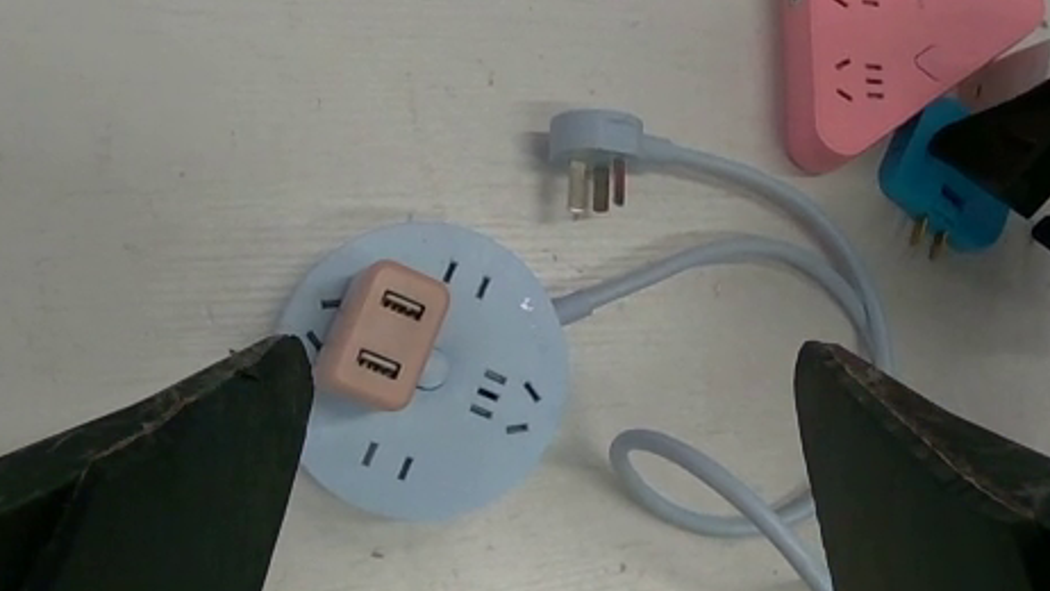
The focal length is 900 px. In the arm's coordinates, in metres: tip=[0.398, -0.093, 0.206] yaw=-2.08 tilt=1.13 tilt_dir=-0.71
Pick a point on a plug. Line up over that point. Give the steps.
Plug: at (589, 139)
Where the gripper would land: (407, 396)
Gap right in the image ≈ 0.069 m
Gap up in the image ≈ 0.097 m
Image right, in the arm's axes = (cos(yaw), sin(yaw)) = (cos(-2.08), sin(-2.08)) = (-0.487, -0.873)
Image up, in the arm's axes = (-sin(yaw), cos(yaw)) = (0.873, -0.487)
Move = gap right · image right + gap up · image up = 0.069 · (-0.487, -0.873) + 0.097 · (0.873, -0.487) = (0.051, -0.107) m
Target = tip + move = (0.398, -0.093) + (0.051, -0.107) = (0.449, -0.200) m
Length of the move = √(0.051² + (-0.107)²) = 0.119 m
Lined up already (within 0.02 m)? 0.119 ≥ 0.02, so no
